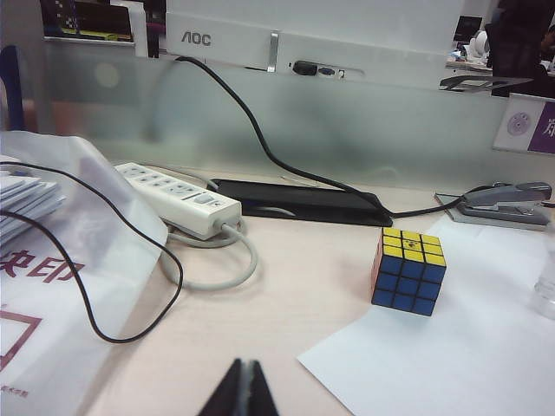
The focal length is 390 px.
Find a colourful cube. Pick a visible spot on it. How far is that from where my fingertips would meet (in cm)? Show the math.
Where the fingertips would meet: pixel (246, 366), depth: about 9.5 cm
Colourful cube: pixel (408, 269), depth: about 35.9 cm
Forward = object depth - fingertip depth = 35.9 - 9.5 = 26.4 cm
Right of the fingertips: about 12.2 cm
Down from the fingertips: about 1.8 cm
Total distance = sqrt(forward^2 + right^2 + down^2) = sqrt(26.4^2 + 12.2^2 + 1.8^2) = 29.1 cm
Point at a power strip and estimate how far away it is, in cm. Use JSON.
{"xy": [177, 198], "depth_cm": 44.3}
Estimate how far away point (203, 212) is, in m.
0.420
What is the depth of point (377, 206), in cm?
55.9
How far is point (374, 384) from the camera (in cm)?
29.7
